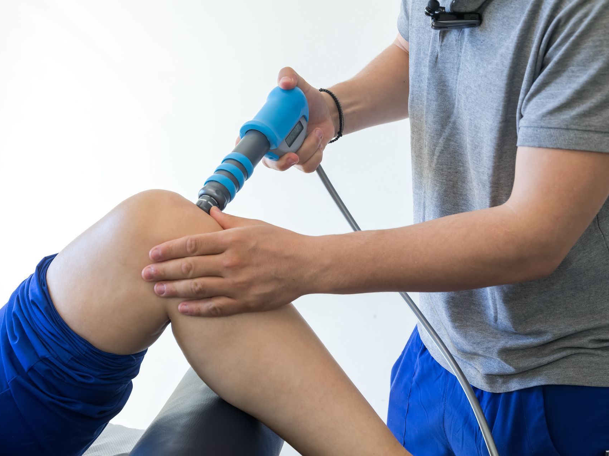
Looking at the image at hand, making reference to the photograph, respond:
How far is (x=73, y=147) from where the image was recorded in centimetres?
210

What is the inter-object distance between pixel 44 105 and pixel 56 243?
1.73ft

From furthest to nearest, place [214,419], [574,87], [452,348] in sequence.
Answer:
[452,348]
[214,419]
[574,87]

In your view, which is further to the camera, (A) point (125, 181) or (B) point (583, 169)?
(A) point (125, 181)

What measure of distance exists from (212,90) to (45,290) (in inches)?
49.0

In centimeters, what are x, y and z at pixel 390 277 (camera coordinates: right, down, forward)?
(10, 6, 69)

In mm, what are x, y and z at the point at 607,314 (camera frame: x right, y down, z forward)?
(427, 122, 799)

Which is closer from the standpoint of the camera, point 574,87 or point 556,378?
point 574,87

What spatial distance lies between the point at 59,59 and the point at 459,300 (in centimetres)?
179

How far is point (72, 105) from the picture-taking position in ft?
6.82

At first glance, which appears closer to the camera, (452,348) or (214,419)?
(214,419)

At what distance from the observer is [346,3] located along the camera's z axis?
164 centimetres

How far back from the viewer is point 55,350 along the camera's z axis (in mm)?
718

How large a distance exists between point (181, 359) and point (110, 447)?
101 centimetres

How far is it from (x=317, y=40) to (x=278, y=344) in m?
1.23

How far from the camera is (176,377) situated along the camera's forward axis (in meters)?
2.07

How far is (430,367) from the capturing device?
1.03 metres

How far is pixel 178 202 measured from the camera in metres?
0.76

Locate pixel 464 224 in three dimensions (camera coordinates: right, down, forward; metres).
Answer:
(0.19, 0.00, 0.68)

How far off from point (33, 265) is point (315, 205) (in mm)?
1198

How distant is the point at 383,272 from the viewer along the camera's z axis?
27.0 inches

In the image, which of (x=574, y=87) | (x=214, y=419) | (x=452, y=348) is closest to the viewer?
(x=574, y=87)

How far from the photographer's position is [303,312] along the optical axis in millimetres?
1886
